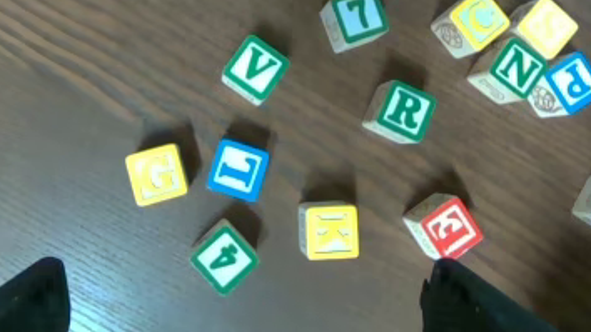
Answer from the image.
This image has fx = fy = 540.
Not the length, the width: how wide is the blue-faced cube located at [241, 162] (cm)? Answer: Approx. 3 cm
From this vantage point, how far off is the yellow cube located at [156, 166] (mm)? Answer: Approx. 315 mm
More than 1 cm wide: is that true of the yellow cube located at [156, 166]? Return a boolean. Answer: True
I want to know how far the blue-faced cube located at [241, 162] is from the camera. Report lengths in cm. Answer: Approx. 32 cm
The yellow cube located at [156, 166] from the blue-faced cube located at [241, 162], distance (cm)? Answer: Approx. 5 cm
